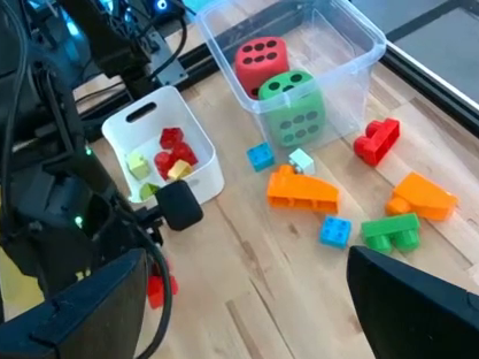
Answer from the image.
Q1. What's your best estimate of how long the red block @ (373, 144) is? [centimeters] Roughly is fine. Spell it out.
A1. seven centimetres

Q2. The red block @ (373, 144) less wide than 2 centimetres?
A2. no

Q3. Say the depth of the red block @ (373, 144). [centimeters] Roughly is fine. Spell it out.
A3. fifty centimetres

